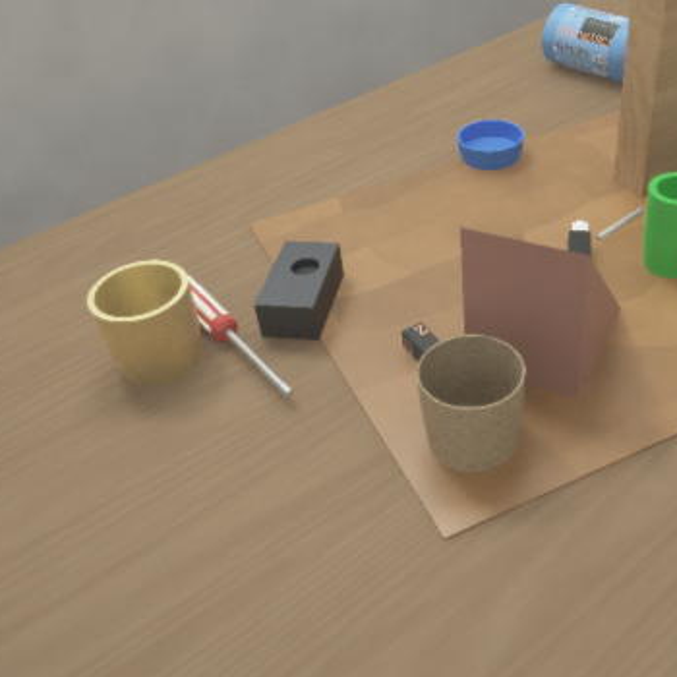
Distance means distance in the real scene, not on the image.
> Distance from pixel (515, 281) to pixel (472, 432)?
0.092 metres.
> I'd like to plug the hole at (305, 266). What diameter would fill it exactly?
0.021 metres.
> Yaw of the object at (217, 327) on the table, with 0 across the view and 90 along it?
56°.
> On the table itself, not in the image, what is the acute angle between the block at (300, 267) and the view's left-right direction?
76°.
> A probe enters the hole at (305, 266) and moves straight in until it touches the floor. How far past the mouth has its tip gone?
0.008 metres.
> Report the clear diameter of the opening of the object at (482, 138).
0.055 metres.
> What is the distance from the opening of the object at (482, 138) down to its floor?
0.015 metres.
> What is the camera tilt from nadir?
50°.
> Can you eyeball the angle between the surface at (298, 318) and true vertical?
1°.
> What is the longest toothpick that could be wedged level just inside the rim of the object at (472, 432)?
0.057 metres.
